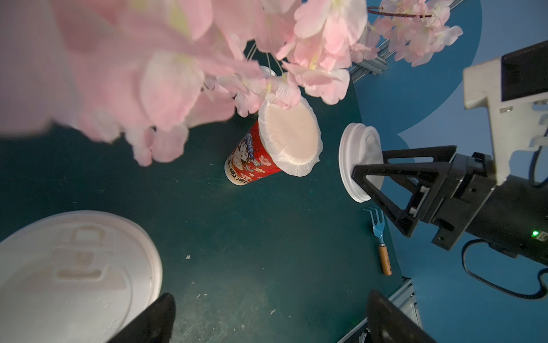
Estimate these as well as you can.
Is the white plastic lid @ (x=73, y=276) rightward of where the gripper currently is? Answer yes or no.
no
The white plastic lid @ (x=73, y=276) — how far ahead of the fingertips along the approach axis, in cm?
1.6 cm
